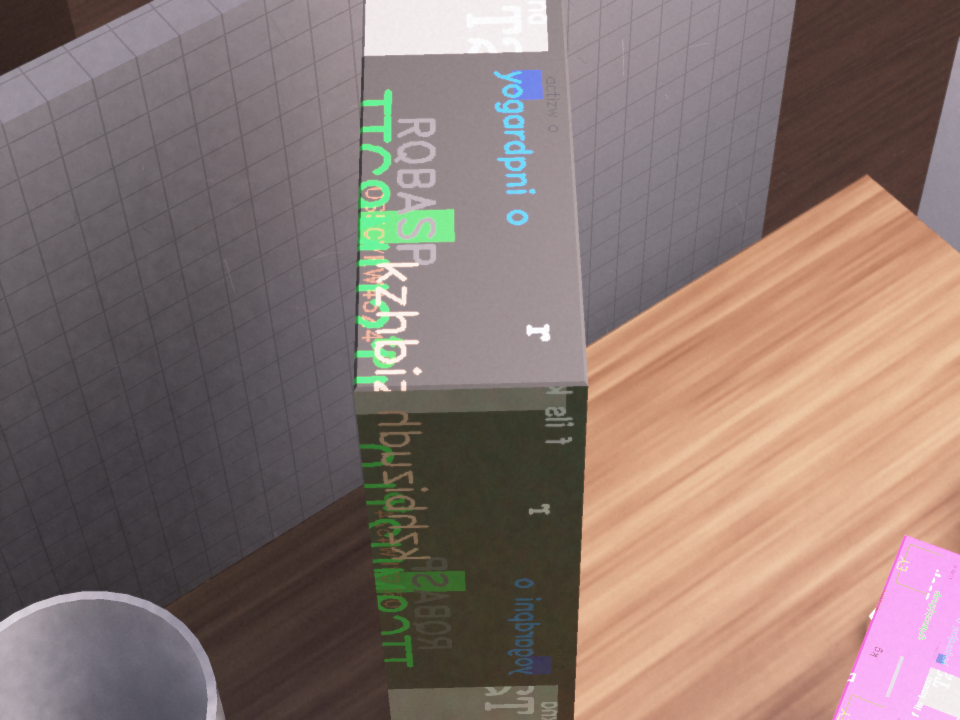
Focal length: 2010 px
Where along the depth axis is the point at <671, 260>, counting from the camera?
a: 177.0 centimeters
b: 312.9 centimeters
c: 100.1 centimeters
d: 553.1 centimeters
c
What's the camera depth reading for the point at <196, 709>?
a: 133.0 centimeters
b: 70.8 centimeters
b
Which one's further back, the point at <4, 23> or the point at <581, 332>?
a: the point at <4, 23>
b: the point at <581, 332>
a
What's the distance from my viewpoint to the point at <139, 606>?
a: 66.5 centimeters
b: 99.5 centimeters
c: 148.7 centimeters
a
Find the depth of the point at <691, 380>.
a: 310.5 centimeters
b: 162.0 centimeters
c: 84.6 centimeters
c
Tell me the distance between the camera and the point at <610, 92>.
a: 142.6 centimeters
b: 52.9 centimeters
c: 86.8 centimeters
c
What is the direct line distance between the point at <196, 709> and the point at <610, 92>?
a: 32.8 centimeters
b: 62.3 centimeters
a
